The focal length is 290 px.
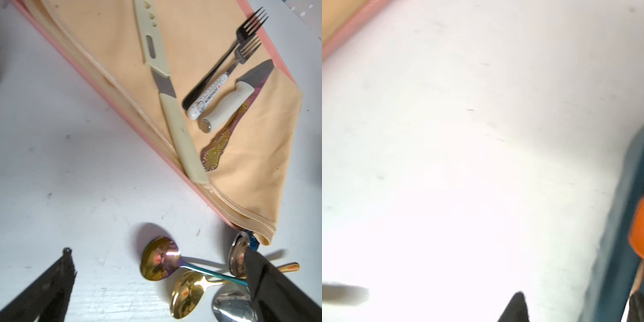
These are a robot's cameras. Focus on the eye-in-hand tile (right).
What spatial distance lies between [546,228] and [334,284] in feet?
0.409

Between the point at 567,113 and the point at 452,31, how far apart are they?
7.9 cm

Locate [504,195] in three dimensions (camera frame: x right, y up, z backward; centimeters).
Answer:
(1.5, -1.9, -17.9)

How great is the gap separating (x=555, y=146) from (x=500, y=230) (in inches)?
2.28

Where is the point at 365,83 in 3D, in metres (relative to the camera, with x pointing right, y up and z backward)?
(-0.061, 0.041, -0.185)

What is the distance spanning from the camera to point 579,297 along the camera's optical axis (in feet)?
0.579

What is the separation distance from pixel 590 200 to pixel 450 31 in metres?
0.124

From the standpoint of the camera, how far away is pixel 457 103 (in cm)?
17.8

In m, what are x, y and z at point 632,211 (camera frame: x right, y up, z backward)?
(0.060, -0.020, -0.106)

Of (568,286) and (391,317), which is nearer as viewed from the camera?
(568,286)

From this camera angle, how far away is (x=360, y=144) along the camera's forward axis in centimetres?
19.0

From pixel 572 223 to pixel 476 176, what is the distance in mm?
64

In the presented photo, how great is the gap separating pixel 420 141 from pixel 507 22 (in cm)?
8.2

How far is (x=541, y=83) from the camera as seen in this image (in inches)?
6.62

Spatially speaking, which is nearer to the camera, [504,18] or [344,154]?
[504,18]

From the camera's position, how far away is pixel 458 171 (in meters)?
0.182

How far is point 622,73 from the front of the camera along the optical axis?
15.8 centimetres

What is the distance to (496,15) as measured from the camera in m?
0.169

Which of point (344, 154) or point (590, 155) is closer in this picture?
point (590, 155)

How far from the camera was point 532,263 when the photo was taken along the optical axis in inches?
7.08

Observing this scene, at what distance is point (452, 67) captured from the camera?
0.578 ft
